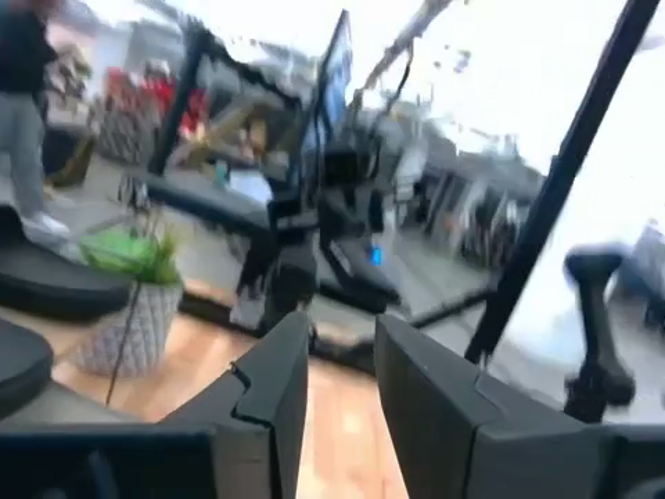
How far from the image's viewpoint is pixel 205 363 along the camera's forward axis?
2.241 feet

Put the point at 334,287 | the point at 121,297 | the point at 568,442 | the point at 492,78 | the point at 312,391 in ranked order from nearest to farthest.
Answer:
1. the point at 568,442
2. the point at 121,297
3. the point at 312,391
4. the point at 334,287
5. the point at 492,78

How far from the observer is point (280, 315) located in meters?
0.800

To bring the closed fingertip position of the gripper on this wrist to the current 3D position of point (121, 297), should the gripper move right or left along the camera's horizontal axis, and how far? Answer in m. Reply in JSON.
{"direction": "left", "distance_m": 0.189}

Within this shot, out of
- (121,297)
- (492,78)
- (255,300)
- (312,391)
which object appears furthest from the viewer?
(492,78)

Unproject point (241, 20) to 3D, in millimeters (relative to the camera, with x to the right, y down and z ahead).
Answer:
(-648, -1625, 3141)

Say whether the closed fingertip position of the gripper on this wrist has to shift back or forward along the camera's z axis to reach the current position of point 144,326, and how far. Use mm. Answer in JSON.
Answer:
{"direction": "forward", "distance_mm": 432}

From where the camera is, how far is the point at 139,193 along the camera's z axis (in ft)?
3.790

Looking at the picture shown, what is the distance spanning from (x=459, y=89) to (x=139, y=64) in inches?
102.79

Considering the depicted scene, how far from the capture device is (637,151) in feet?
9.461

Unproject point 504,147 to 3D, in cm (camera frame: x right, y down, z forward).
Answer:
(132.7, -78.9, 357.3)

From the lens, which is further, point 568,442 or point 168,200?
point 168,200

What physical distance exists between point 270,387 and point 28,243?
0.447m

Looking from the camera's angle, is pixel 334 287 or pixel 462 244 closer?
pixel 334 287

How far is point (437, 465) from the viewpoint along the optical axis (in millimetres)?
71

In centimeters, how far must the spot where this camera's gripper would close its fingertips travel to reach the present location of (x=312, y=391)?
64.3

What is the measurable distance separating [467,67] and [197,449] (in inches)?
151.27

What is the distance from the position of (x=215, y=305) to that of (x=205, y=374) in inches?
9.66

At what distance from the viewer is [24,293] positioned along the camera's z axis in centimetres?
32.8

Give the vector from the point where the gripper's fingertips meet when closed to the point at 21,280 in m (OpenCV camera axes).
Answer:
(-0.248, 0.004, 0.226)

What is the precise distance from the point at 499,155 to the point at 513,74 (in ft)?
1.969

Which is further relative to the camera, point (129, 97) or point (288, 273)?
point (129, 97)

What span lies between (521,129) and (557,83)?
0.389m

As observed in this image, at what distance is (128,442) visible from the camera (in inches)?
1.33

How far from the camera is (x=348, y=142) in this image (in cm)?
50.7

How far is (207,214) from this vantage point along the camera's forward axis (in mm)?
1149

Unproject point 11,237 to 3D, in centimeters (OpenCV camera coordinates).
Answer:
(-30.6, -1.1, 40.4)
